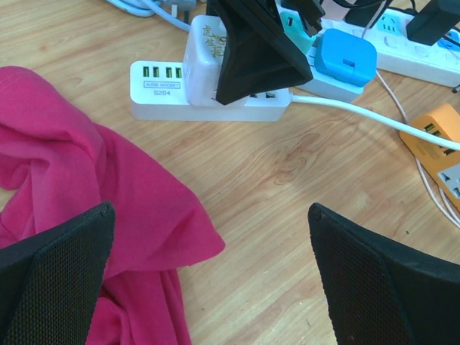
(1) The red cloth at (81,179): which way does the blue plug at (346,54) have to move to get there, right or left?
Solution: Left
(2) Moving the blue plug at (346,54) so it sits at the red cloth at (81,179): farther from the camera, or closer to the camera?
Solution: Closer
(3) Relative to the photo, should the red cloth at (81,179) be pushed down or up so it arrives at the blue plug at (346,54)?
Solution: Up
